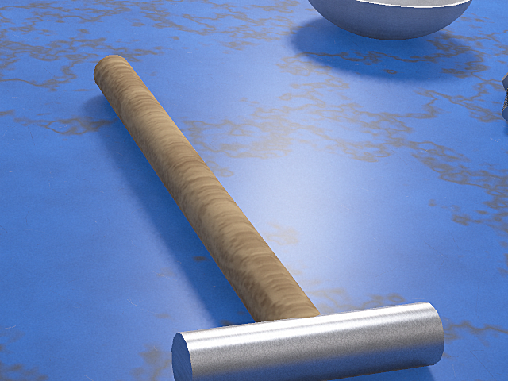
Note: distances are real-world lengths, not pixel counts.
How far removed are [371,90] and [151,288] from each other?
1.041 feet

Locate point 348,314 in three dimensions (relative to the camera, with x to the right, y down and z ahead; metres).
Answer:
(0.039, 0.051, 0.465)

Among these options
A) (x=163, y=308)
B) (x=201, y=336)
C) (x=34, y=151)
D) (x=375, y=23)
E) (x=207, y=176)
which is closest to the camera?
(x=201, y=336)

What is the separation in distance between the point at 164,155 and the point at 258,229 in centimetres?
6.6

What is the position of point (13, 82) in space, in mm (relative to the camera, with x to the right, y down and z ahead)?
(-156, -70, 738)

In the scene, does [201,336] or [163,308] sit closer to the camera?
[201,336]

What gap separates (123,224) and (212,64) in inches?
10.08

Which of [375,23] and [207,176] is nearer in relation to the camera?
[207,176]

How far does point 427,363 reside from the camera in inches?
18.73

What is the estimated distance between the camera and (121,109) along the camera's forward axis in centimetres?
67.1

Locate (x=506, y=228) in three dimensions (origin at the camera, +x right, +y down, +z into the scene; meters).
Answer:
(0.136, 0.020, 0.612)

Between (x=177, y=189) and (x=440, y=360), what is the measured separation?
167 mm

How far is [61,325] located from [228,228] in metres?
0.09

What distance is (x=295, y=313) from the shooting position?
0.47 m

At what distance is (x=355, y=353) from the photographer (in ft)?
1.50

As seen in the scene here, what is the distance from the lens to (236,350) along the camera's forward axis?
1.440 ft

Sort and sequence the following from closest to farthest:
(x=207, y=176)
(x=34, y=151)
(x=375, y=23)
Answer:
(x=207, y=176) → (x=34, y=151) → (x=375, y=23)

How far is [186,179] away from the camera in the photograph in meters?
0.57

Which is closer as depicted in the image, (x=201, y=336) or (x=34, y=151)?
(x=201, y=336)

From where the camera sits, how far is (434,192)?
64.5cm

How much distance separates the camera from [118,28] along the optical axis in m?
0.86

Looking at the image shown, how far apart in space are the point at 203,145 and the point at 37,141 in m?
0.10

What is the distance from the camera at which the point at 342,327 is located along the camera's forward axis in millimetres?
458
